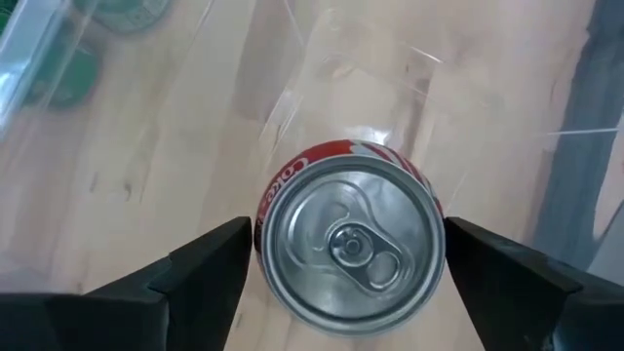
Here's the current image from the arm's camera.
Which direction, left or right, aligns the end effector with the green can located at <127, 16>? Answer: left
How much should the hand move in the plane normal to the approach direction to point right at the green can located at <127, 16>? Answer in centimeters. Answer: 14.7 to the left, 8.5 up
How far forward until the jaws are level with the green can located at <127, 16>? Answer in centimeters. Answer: 15.4
